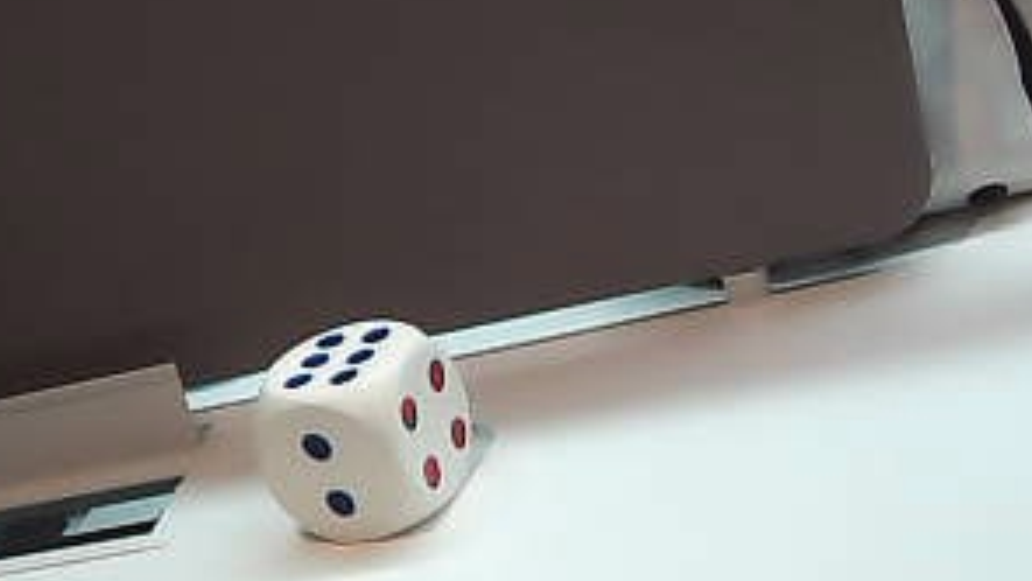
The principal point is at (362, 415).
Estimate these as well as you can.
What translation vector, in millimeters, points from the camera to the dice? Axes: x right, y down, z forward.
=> [-1, -2, 726]
